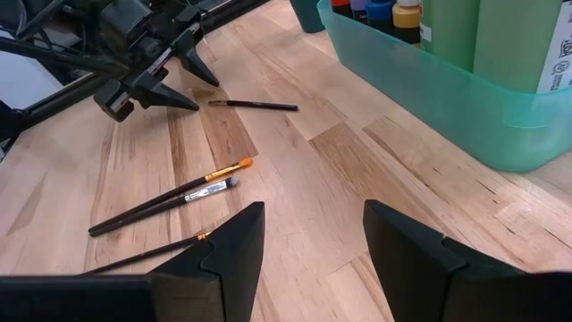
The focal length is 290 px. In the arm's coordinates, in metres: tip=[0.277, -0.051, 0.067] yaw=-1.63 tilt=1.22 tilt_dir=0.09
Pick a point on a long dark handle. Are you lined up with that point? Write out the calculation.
Long dark handle: at (199, 182)
Going straight down, the gripper lands at: (363, 294)
Gap right in the picture ≈ -0.132 m
Gap up in the picture ≈ 0.120 m
Picture right, in the arm's axes = (cos(yaw), sin(yaw)) = (cos(-1.63), sin(-1.63)) = (-0.059, -0.998)
Picture up, in the arm's axes = (-sin(yaw), cos(yaw)) = (0.998, -0.059)
Move = gap right × picture right + gap up × picture up = -0.132 × (-0.059, -0.998) + 0.120 × (0.998, -0.059) = (0.128, 0.125) m
Goal = tip + move = (0.277, -0.051) + (0.128, 0.125) = (0.405, 0.074) m
Distance to move = √(0.128² + 0.125²) = 0.179 m
Lined up (within 0.02 m)? 0.179 ≥ 0.02, so no
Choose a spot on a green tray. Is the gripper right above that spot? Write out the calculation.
Green tray: at (509, 125)
Going straight down, the gripper lands at: (363, 294)
Gap right in the picture ≈ 0.097 m
Gap up in the picture ≈ 0.056 m
Picture right, in the arm's axes = (cos(yaw), sin(yaw)) = (cos(-1.63), sin(-1.63)) = (-0.059, -0.998)
Picture up, in the arm's axes = (-sin(yaw), cos(yaw)) = (0.998, -0.059)
Move = gap right × picture right + gap up × picture up = 0.097 × (-0.059, -0.998) + 0.056 × (0.998, -0.059) = (0.050, -0.100) m
Goal = tip + move = (0.277, -0.051) + (0.050, -0.100) = (0.327, -0.151) m
Distance to move = √(0.050² + (-0.100)²) = 0.112 m
Lined up (within 0.02 m)? 0.112 ≥ 0.02, so no
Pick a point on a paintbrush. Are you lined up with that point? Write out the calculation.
Paintbrush: at (225, 184)
Going straight down, the gripper lands at: (363, 294)
Gap right in the picture ≈ -0.103 m
Gap up in the picture ≈ 0.109 m
Picture right, in the arm's axes = (cos(yaw), sin(yaw)) = (cos(-1.63), sin(-1.63)) = (-0.059, -0.998)
Picture up, in the arm's axes = (-sin(yaw), cos(yaw)) = (0.998, -0.059)
Move = gap right × picture right + gap up × picture up = -0.103 × (-0.059, -0.998) + 0.109 × (0.998, -0.059) = (0.115, 0.096) m
Goal = tip + move = (0.277, -0.051) + (0.115, 0.096) = (0.392, 0.045) m
Distance to move = √(0.115² + 0.096²) = 0.150 m
Lined up (within 0.02 m)? 0.150 ≥ 0.02, so no
